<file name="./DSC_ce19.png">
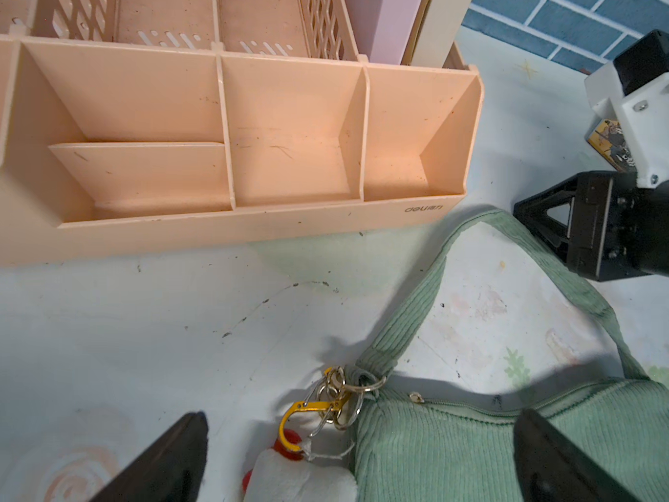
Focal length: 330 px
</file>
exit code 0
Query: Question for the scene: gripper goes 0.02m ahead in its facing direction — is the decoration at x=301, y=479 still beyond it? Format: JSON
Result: {"estimate": true}
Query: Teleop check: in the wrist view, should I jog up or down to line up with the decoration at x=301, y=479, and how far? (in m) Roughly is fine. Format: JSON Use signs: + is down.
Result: {"down_m": 0.10}
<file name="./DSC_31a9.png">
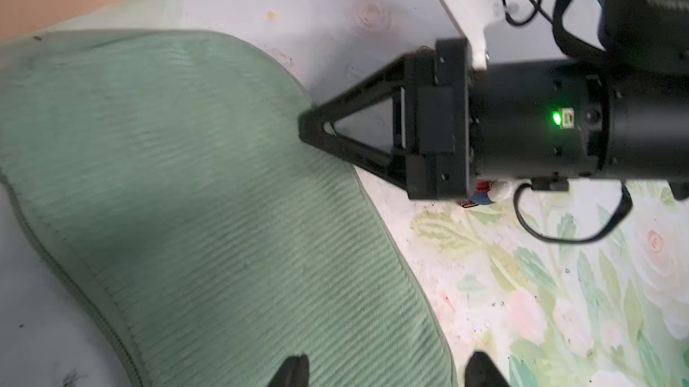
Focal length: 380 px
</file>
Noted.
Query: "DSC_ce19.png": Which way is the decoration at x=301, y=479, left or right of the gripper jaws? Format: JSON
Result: {"estimate": "left"}
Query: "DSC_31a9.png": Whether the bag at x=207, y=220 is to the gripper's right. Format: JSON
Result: {"estimate": false}
